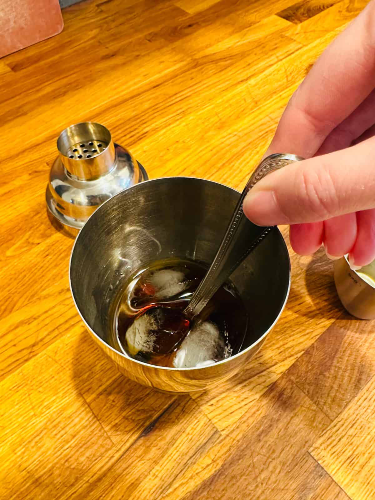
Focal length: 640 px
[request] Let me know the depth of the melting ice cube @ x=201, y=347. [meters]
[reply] Around 0.349 meters.
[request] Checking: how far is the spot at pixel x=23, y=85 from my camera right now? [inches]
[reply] Around 19.7 inches.
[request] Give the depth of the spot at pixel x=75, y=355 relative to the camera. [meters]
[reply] Around 0.357 meters.
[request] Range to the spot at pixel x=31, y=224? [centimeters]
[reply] Around 41.3 centimeters.
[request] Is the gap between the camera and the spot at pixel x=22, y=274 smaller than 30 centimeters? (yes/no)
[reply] No.
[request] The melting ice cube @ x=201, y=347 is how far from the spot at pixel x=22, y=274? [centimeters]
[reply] Around 12.1 centimeters.
